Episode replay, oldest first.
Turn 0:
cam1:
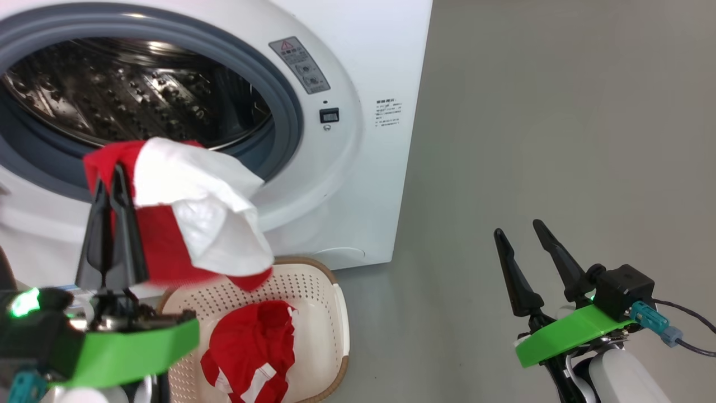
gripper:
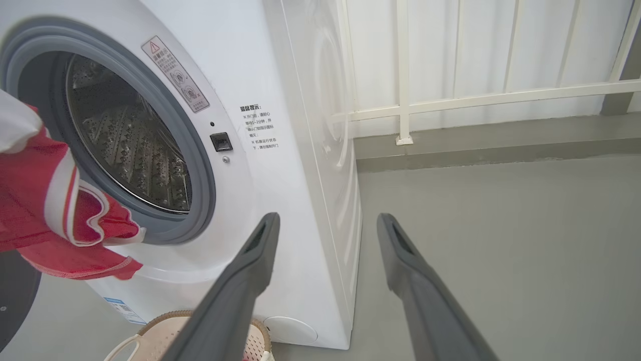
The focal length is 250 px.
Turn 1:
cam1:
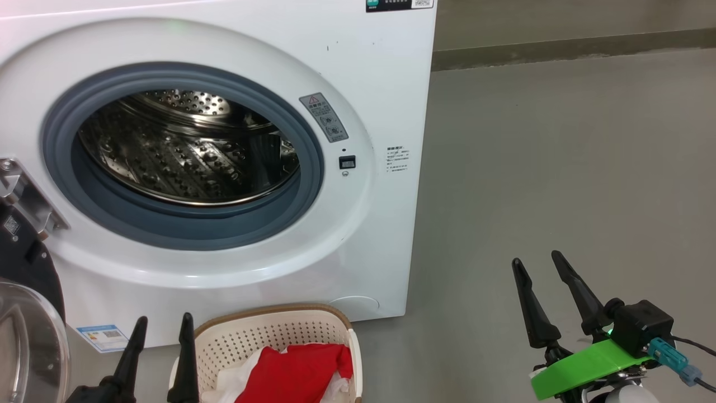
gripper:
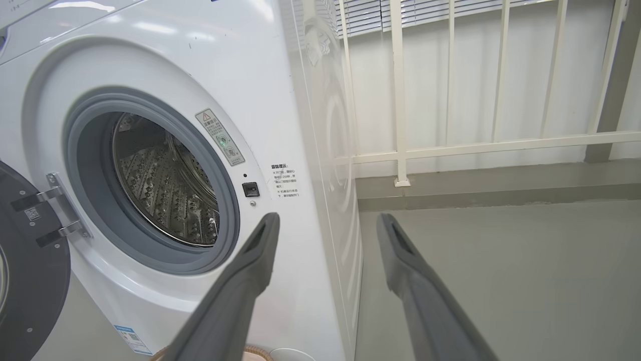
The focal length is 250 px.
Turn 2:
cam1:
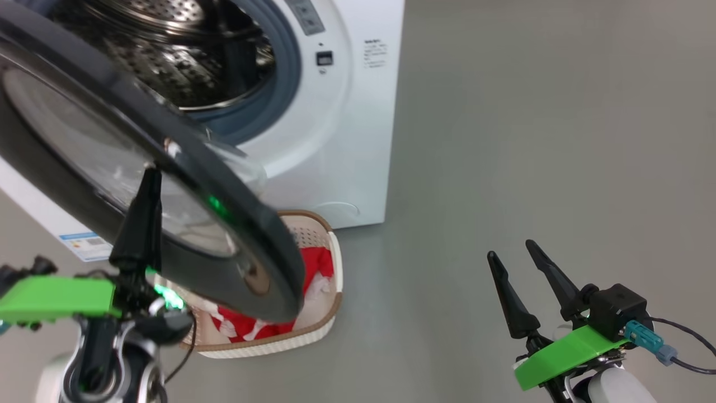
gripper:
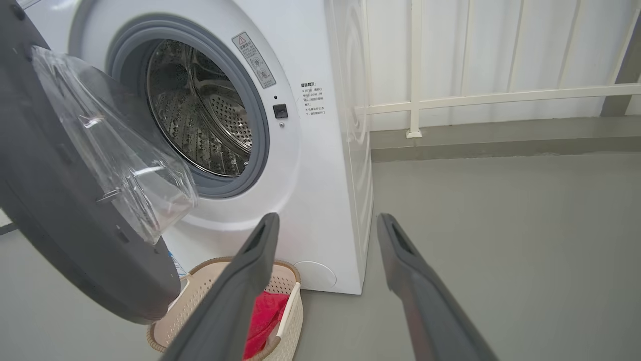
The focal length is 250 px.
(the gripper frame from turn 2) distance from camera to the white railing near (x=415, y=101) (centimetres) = 122
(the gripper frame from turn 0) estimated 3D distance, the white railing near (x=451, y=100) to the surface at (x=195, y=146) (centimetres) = 115
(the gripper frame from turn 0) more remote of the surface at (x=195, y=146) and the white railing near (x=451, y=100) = white railing near (x=451, y=100)
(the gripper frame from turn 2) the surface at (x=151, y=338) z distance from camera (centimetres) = 48
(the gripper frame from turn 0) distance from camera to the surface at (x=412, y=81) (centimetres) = 113
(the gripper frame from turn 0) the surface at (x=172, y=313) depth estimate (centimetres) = 52
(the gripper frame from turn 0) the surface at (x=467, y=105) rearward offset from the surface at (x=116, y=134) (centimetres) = 47
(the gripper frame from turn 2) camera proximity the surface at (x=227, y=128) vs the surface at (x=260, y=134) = surface at (x=260, y=134)
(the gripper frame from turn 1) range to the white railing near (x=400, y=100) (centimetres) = 111
